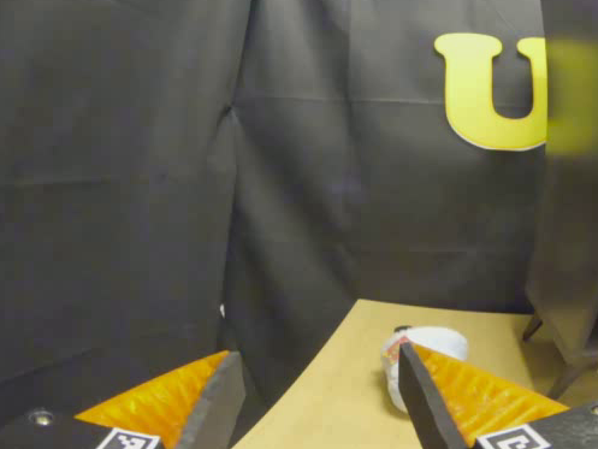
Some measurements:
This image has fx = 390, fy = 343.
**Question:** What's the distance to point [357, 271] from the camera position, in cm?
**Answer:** 105.5 cm

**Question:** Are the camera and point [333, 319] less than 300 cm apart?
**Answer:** yes

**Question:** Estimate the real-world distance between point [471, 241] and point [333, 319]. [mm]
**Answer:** 472 mm

